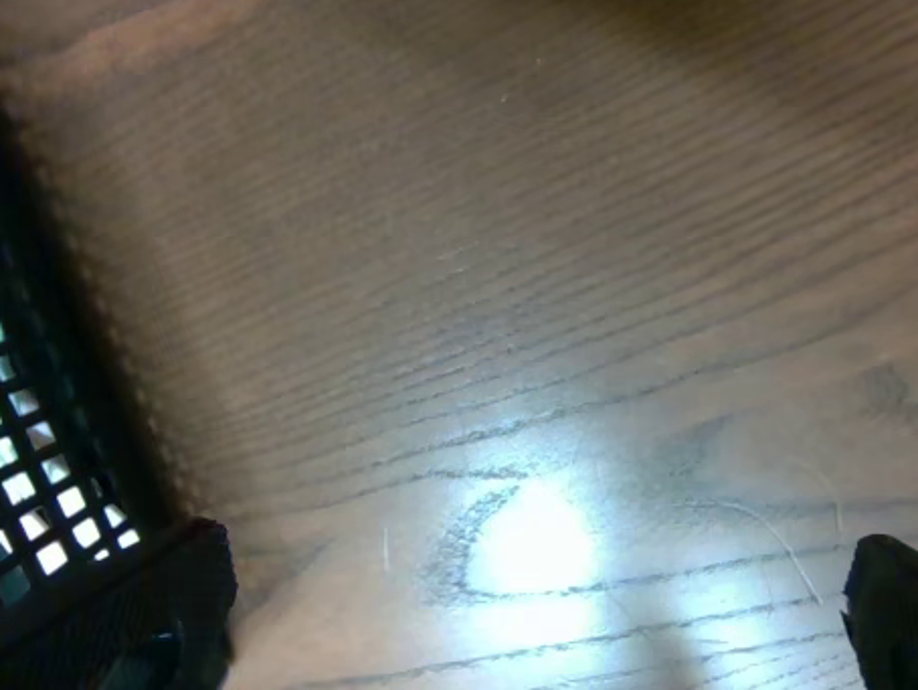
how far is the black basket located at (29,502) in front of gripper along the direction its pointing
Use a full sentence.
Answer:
To be level with the black basket located at (29,502), the gripper must still advance 0.09m.
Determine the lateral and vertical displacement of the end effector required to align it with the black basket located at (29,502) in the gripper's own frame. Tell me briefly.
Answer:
It's 0.16m left and 0.06m down in the gripper's frame.
